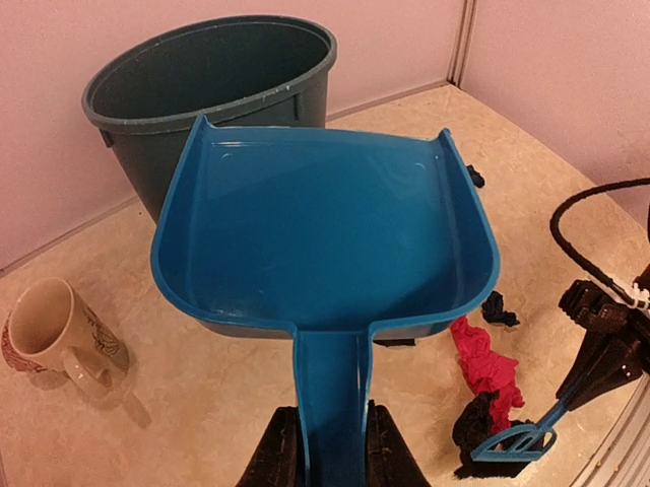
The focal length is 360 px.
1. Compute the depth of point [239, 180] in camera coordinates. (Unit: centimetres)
It's 15 cm away.
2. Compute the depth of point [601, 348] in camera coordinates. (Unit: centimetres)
It's 22 cm away.
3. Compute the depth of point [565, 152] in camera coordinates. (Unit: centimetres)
It's 68 cm away.
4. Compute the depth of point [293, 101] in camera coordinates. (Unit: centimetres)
It's 26 cm away.
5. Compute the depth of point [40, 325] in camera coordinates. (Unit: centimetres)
It's 31 cm away.
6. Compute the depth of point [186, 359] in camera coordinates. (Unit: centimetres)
It's 39 cm away.
